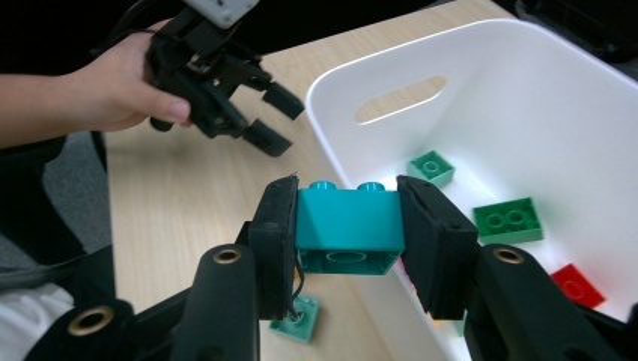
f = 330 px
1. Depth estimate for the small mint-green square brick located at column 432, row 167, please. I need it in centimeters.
Roughly 32 centimeters from the viewpoint.
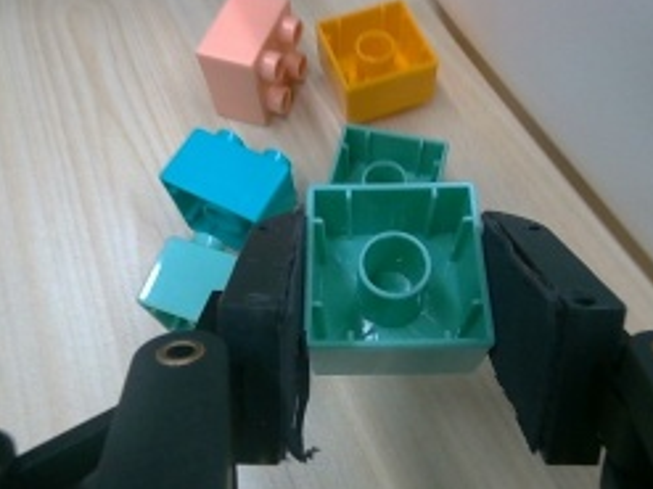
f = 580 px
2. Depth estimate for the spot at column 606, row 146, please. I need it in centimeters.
Roughly 16 centimeters from the viewpoint.
